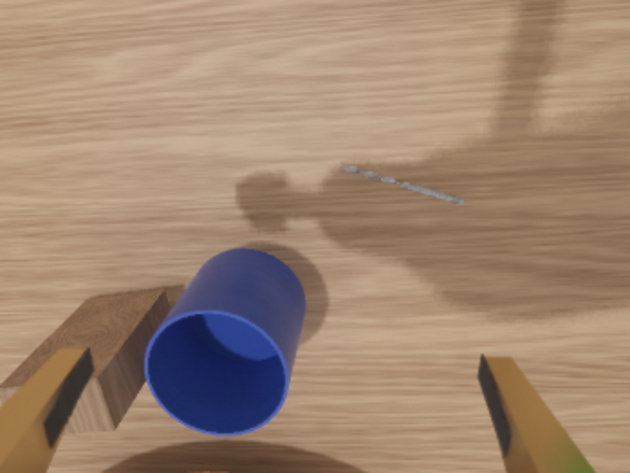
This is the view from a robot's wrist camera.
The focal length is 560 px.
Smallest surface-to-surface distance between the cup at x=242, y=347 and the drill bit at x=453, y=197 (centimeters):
5 cm
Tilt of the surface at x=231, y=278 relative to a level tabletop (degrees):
90°
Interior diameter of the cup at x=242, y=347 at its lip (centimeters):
5 cm
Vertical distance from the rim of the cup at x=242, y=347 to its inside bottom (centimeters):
5 cm
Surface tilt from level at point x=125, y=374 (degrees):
90°
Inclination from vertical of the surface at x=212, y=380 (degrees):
0°
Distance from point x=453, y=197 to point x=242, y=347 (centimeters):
12 cm
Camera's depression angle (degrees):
67°
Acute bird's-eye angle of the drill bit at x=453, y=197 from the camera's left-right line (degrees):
15°
